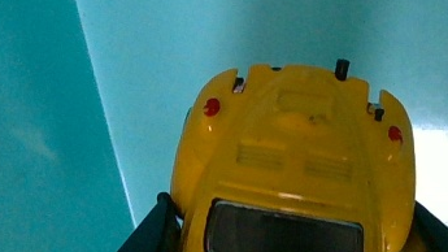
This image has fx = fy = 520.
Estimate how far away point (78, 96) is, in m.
0.20
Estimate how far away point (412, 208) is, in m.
0.09
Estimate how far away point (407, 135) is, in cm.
8.8
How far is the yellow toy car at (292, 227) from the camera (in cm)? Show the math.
Real size ≈ 3.7 cm
Edges: (183, 226), (407, 229)
Size in pixels = √((407 − 183)² + (229 − 226)²) = 224 px
Depth = focal length × real size / size in pixels = 520 × 3.7 / 224 = 8.6 cm
